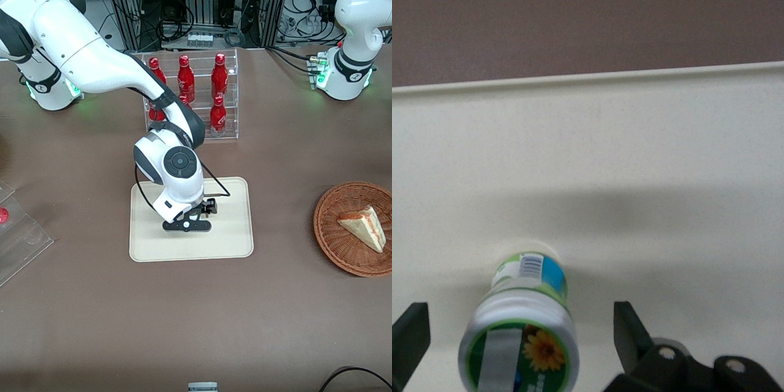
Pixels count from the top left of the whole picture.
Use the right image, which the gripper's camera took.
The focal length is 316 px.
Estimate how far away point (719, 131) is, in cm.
20.2
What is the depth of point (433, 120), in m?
0.205
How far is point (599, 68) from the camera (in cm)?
20.0
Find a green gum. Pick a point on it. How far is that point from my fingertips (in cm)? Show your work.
Where the fingertips would meet: at (522, 304), depth ≈ 15.5 cm
Green gum: at (522, 326), depth ≈ 13.5 cm
Forward = object depth - fingertip depth = 13.5 - 15.5 = -2.0 cm
Right of the fingertips ≈ 0.1 cm
Down from the fingertips ≈ 0.3 cm
Total distance = √(forward² + right² + down²) = √((-2.0)² + 0.1² + 0.3²) = 2.0 cm
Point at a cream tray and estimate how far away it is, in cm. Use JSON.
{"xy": [644, 163], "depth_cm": 20.6}
